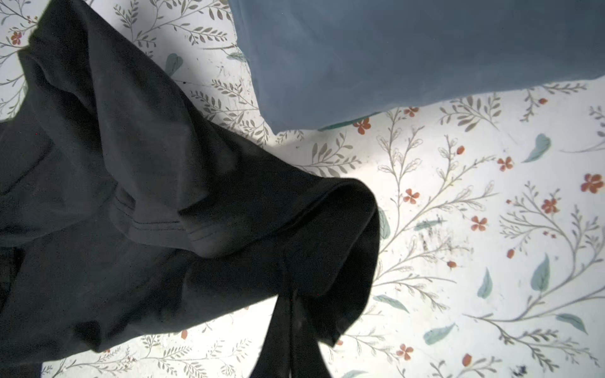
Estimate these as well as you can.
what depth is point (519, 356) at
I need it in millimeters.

191 mm.

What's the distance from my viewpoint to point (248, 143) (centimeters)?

21.6 cm.

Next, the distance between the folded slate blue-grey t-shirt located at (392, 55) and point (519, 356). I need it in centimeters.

26.8 cm.

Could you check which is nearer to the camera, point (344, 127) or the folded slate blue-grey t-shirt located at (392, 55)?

The folded slate blue-grey t-shirt located at (392, 55).

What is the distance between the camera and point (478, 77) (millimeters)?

143 mm.

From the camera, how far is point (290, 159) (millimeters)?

215 mm.

